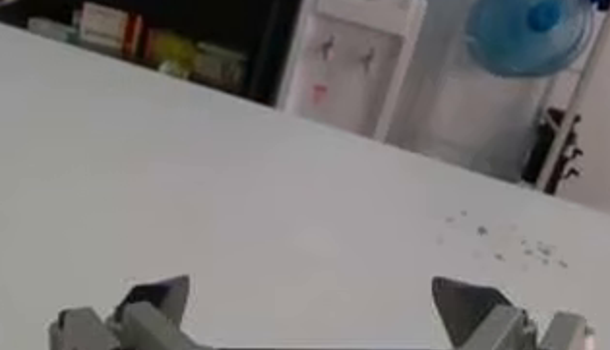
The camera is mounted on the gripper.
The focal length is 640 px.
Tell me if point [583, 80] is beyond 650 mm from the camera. Yes.
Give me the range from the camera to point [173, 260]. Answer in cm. 38.5 cm or so.
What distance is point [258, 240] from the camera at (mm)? 435 mm.
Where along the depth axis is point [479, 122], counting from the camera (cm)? It's roughly 198.3 cm from the lens.
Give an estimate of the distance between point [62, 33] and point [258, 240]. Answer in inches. ~64.6 in
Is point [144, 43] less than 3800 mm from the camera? Yes.
